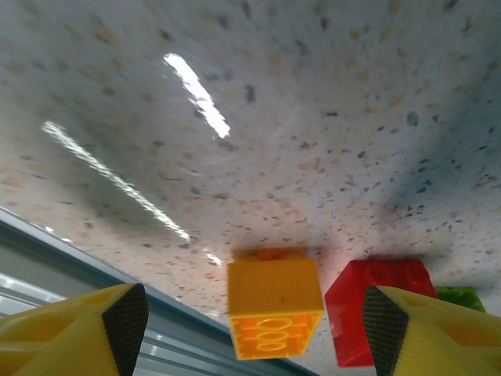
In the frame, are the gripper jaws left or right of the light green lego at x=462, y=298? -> left
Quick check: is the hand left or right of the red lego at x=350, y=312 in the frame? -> left
